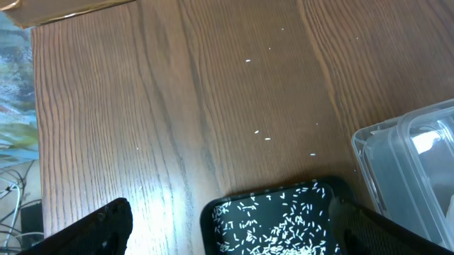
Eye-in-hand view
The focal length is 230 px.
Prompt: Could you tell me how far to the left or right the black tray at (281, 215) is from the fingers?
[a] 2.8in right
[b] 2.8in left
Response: a

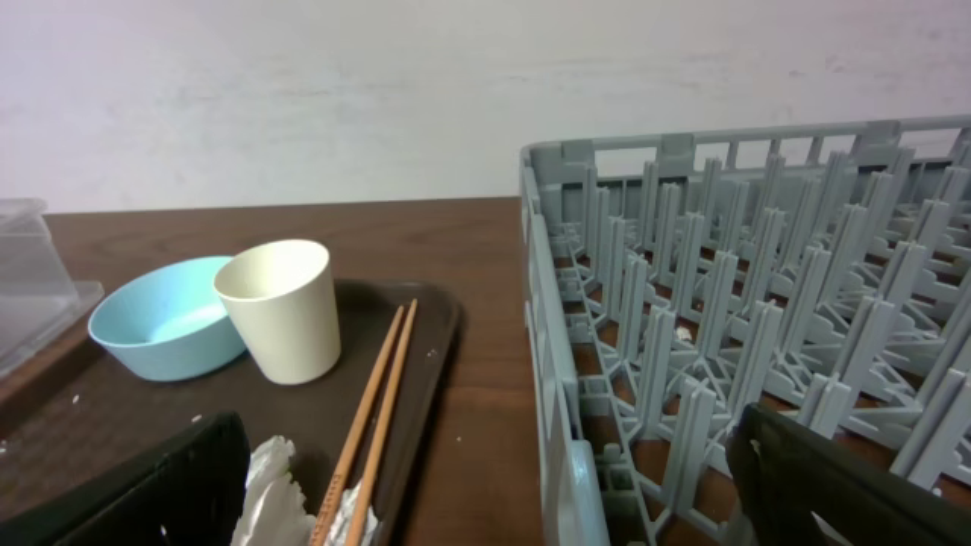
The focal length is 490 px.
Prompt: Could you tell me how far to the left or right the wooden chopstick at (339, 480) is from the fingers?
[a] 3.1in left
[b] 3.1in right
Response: a

